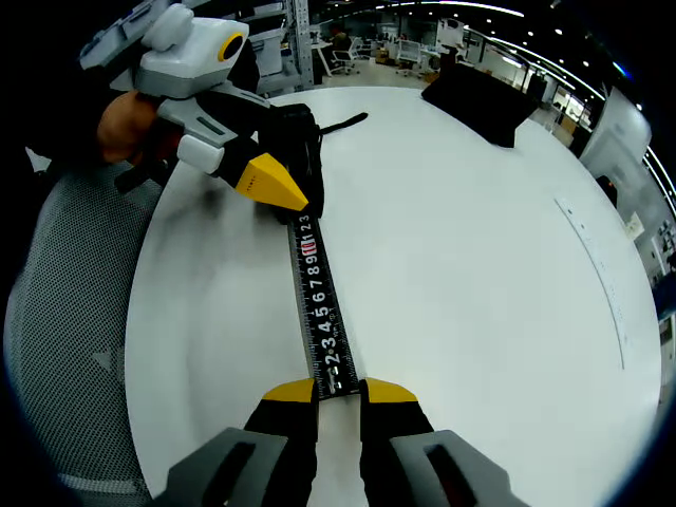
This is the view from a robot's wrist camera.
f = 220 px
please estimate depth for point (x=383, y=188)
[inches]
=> around 8.1 in
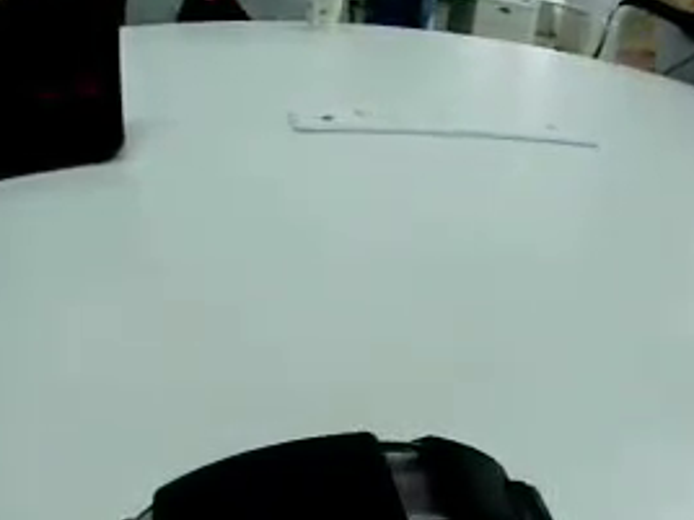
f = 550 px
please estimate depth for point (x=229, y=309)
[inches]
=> around 9.4 in
